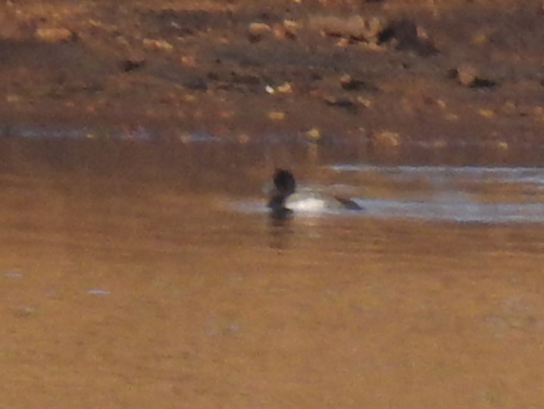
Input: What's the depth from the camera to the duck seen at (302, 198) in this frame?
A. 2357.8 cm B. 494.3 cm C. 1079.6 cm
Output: B
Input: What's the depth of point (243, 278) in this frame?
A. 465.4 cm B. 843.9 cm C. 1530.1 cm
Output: A
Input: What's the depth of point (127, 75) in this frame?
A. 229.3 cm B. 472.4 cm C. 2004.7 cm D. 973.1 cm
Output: B
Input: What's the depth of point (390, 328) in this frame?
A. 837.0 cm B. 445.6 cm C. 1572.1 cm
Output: B
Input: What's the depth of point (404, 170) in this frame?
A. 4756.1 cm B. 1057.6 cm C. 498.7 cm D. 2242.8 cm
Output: C
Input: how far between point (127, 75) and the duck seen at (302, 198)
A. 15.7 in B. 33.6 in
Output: B
